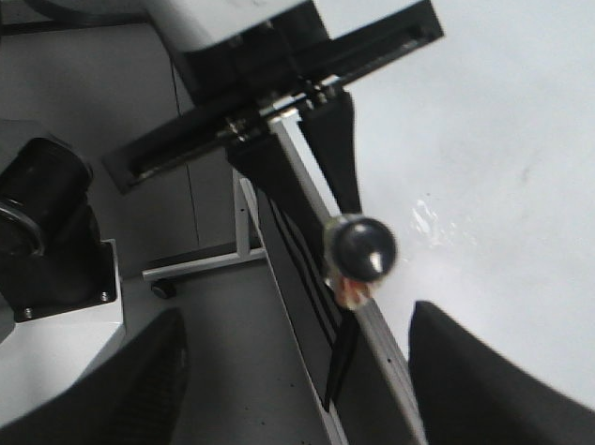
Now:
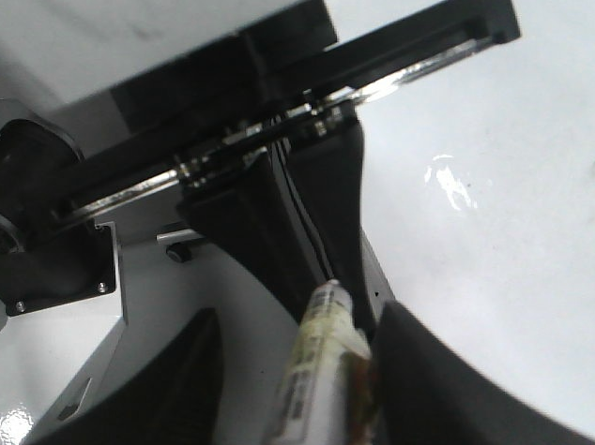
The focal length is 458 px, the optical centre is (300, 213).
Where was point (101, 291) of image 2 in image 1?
[104, 300]
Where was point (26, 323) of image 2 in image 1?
[33, 329]
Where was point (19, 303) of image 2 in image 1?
[27, 309]
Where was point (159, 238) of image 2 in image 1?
[144, 274]
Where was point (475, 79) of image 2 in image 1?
[431, 108]
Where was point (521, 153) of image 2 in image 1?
[469, 166]
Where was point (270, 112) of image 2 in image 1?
moved
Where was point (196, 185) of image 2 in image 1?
moved
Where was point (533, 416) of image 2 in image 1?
on the gripper
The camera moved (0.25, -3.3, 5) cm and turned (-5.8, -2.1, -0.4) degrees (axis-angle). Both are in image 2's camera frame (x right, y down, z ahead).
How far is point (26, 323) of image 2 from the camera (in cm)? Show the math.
Same point in image 1: (33, 329)
Lens distortion: small
Without the rotation = (33, 329) rotated by (5.8, 2.1, 0.4) degrees = (59, 277)
Parallax in y = 277 - 323 = -46 px
Pixels from centre = 277 - 213 = 64 px
Depth = (focal length × move down - pixels from centre × move ahead) / parallax = (458 × (-3.3) - 64 × 5) / (-46) = (-1511.4 - 320) / (-46) = -1831.4 / (-46) = 39.8 cm
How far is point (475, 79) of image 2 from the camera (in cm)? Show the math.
Same point in image 1: (431, 108)
Lens distortion: small
Without the rotation = (431, 108) rotated by (5.8, 2.1, 0.4) degrees = (454, 57)
Parallax in y = 57 - 79 = -22 px
Pixels from centre = 57 - 213 = -156 px
Depth = (focal length × move down - pixels from centre × move ahead) / parallax = (458 × (-3.3) - (-156) × 5) / (-22) = (-1511.4 - (-780)) / (-22) = -731.4 / (-22) = 33.2 cm
